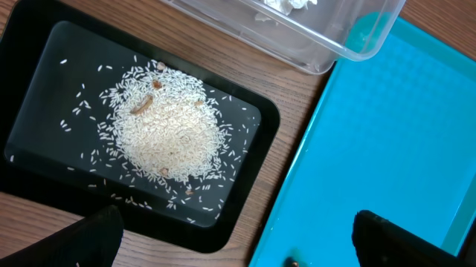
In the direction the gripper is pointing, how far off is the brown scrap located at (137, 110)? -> 7.2 inches or so.
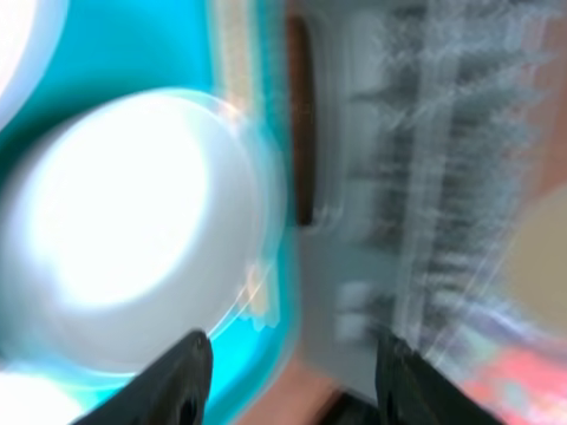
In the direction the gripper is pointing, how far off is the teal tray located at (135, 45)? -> 4.4 inches or so.
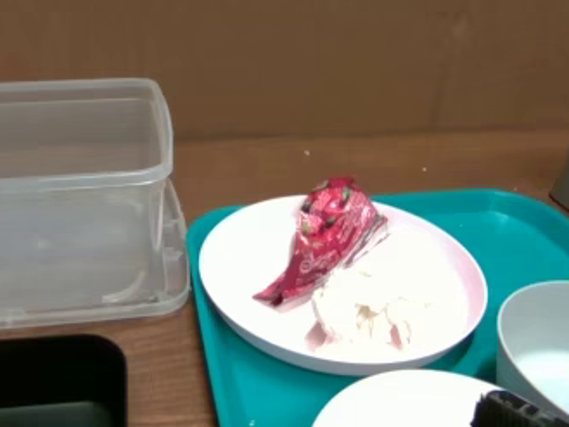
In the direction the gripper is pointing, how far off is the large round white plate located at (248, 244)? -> 11.6 inches or so.
